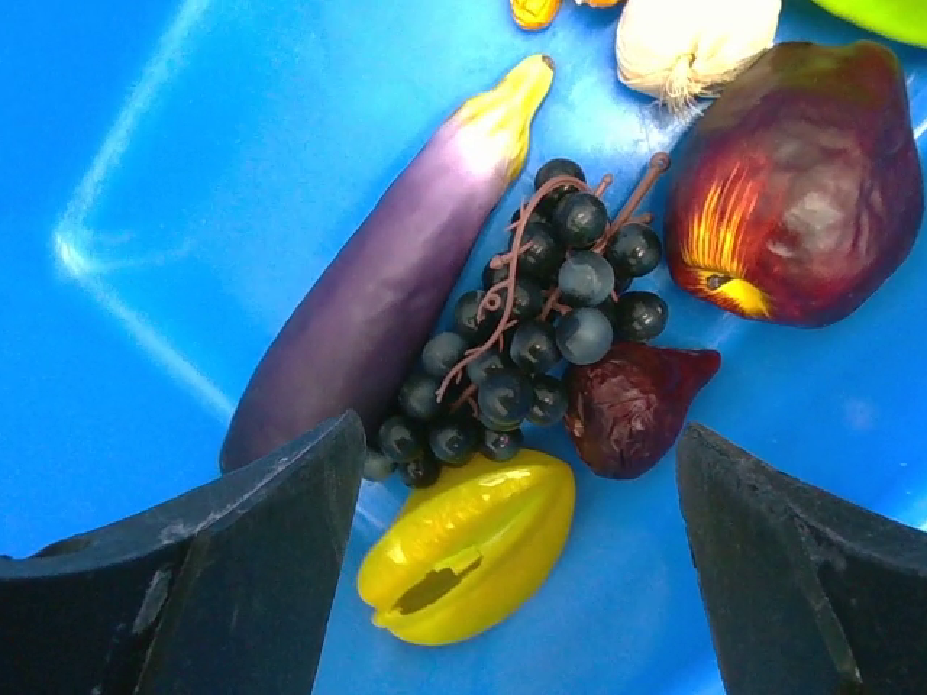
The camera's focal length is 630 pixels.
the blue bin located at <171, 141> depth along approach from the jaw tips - 14.4 cm.
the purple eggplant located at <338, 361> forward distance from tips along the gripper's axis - 5.8 cm.
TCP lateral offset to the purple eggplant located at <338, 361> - 6.4 cm to the left.
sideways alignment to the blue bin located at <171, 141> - 14.2 cm to the left.
